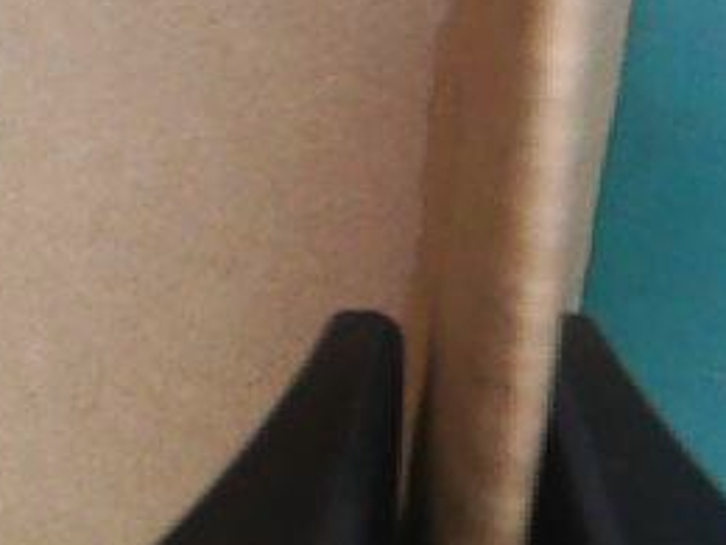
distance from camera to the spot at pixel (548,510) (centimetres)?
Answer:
approximately 10.1 cm
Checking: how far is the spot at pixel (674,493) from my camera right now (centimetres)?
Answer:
approximately 9.2 cm
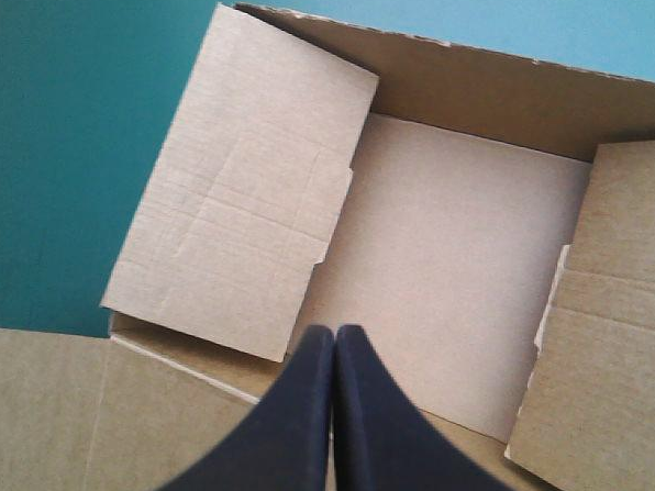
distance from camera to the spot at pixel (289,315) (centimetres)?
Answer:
approximately 29.6 cm
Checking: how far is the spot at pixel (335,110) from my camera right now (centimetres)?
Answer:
approximately 30.7 cm
